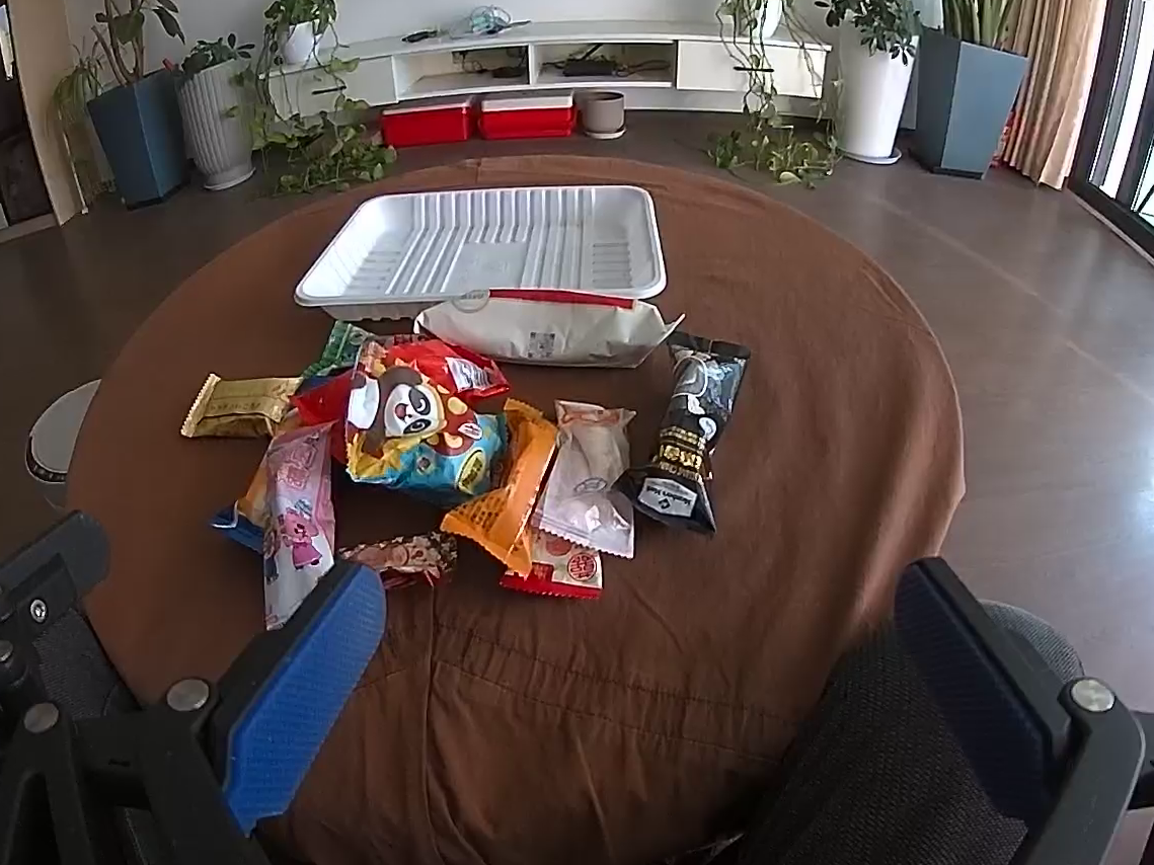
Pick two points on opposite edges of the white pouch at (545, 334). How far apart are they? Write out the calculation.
Real span ~ 4.6 cm
Edges: (544, 365), (547, 291)
Span in pixels = sqrt((547 - 544)**2 + (365 - 291)**2) = 74 px
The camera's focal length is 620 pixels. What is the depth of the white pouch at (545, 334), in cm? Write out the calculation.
Depth = focal length * real span / span in pixels = 620 * 4.6 / 74 = 38.5 cm
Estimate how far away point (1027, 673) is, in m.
0.07
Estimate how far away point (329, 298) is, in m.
0.40
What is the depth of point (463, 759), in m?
0.21
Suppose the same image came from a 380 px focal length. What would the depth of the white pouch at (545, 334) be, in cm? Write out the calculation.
Depth = focal length * real span / span in pixels = 380 * 4.6 / 74 = 23.6 cm
